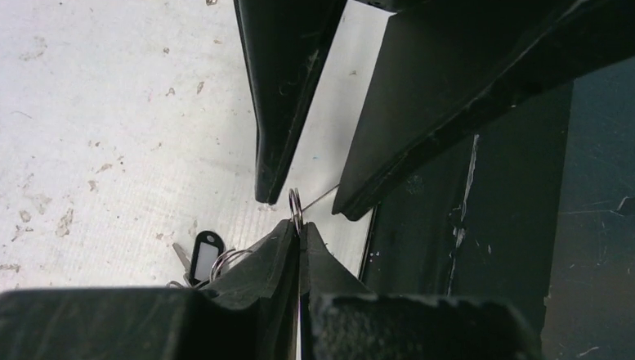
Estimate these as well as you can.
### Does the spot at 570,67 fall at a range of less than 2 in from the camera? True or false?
false

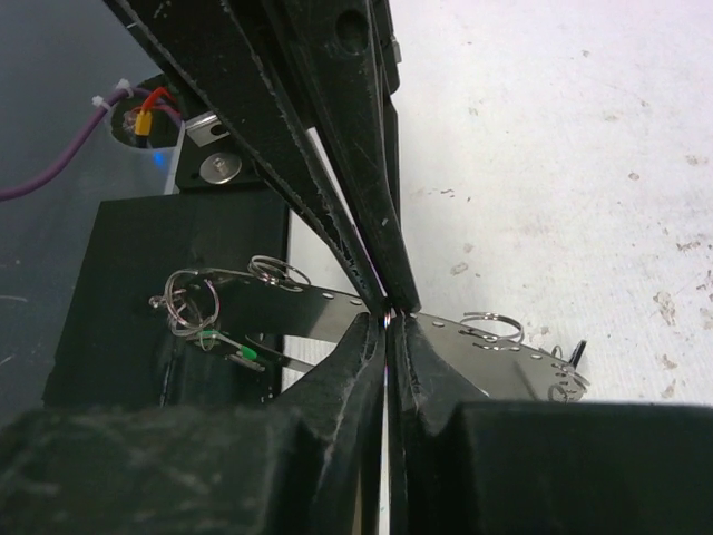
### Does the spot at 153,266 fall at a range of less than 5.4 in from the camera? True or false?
false

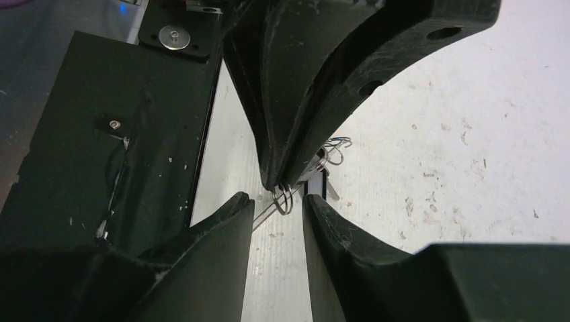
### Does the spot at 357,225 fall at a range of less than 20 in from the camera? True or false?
true

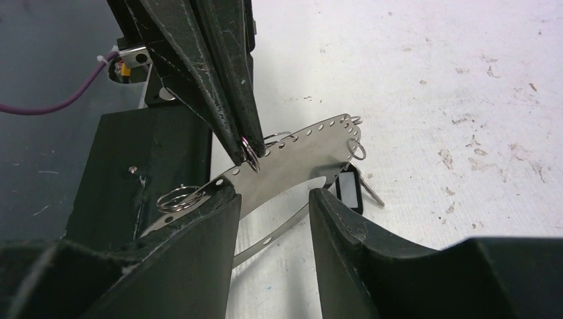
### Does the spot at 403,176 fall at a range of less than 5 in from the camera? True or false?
false

